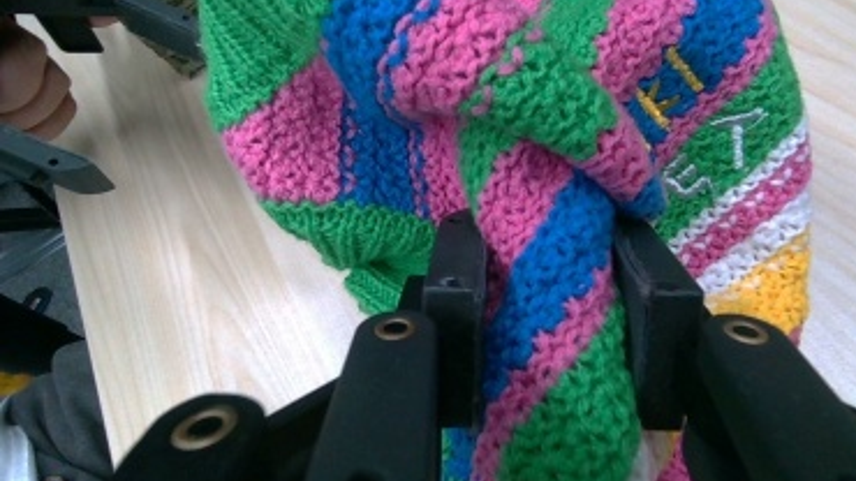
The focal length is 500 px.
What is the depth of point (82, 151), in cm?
32.9
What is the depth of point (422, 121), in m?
0.083
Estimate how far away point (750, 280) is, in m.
0.097
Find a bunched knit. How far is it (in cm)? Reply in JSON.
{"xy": [544, 269], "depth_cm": 7.8}
